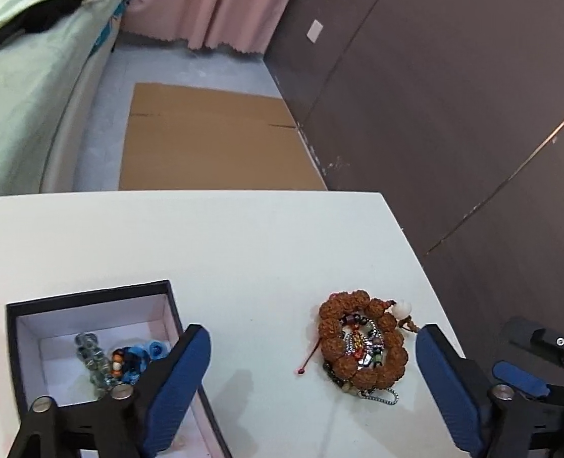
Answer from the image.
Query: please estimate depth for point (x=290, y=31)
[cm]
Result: 128.5 centimetres
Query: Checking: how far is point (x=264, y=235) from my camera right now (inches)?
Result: 11.1 inches
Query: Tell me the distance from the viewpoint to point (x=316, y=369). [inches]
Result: 8.7 inches
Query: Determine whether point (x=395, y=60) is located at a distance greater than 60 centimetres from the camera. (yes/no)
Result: Yes
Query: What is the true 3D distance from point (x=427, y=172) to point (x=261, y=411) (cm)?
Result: 68.4 centimetres
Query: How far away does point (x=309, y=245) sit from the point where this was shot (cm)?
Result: 29.3 centimetres
